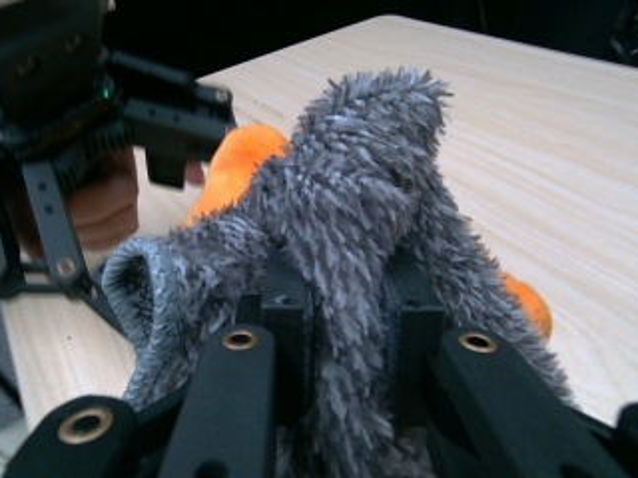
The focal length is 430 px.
From the fuzzy grey cloth located at (x=347, y=230), how far is the surface at (x=479, y=273)? Report lengths in cm. Tell me briefly.
Answer:
The distance is about 3.6 cm.
